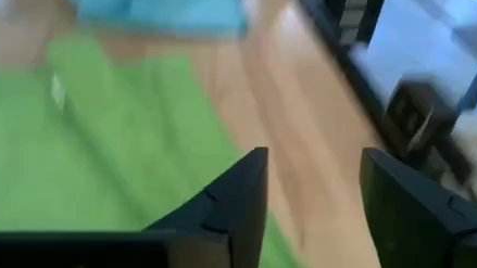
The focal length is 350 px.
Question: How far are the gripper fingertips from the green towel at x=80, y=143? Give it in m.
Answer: 0.214

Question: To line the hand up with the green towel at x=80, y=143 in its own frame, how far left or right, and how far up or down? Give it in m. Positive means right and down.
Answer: [-0.158, 0.057]

